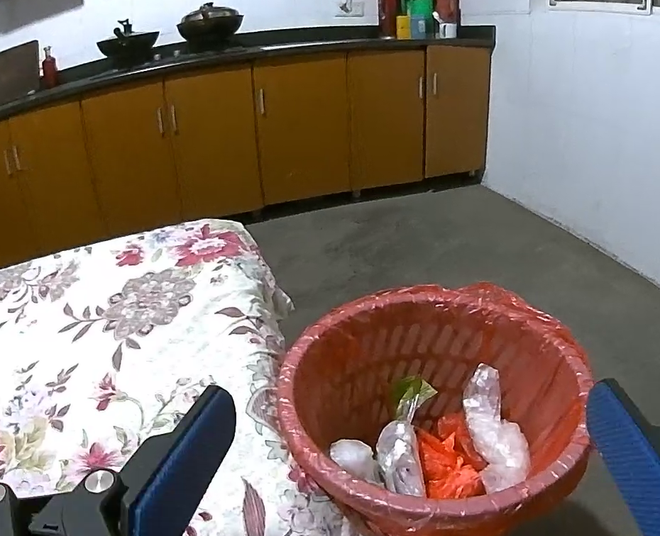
(1) What is the depth value of point x=326, y=281 in metres?
Solution: about 1.54 m
(2) Camera-wise, the trash near x=428, y=448 or point x=555, y=204, which is closer?
Solution: the trash near x=428, y=448
(3) Could you work out the distance between the red basket near x=343, y=363 and point x=418, y=114 in metres?
Solution: about 1.80 m
(4) Say the depth of the red basket near x=343, y=363. (in metres)
Solution: about 0.45 m
